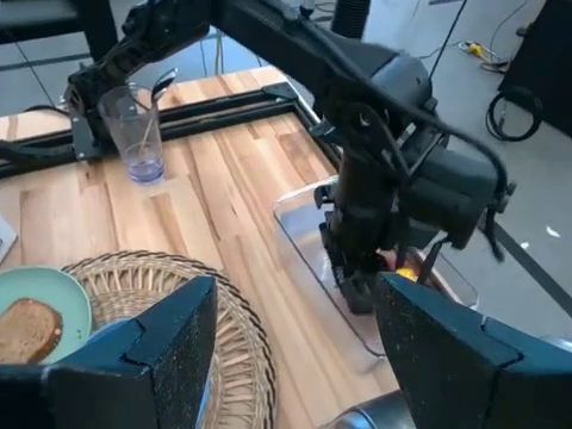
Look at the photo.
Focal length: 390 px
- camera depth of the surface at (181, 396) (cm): 7.2
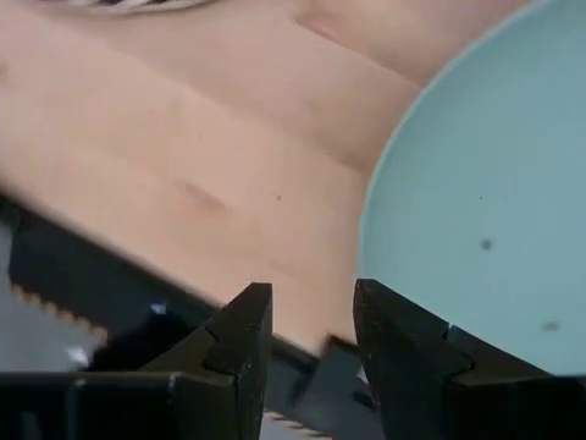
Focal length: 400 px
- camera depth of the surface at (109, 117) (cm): 19.4
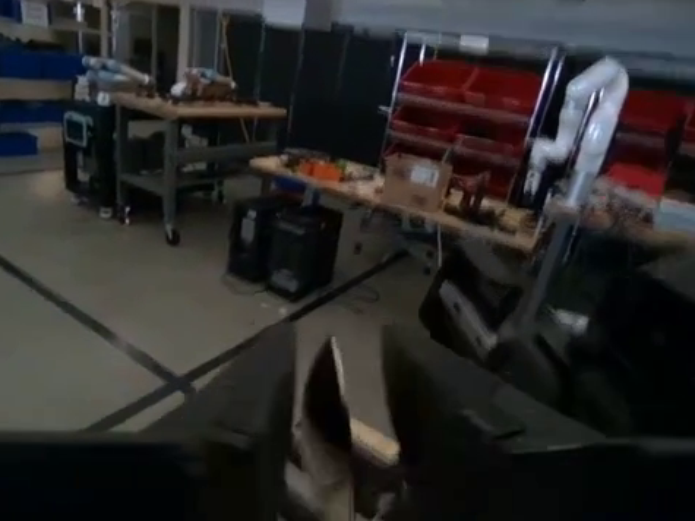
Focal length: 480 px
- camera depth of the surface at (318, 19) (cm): 508.8
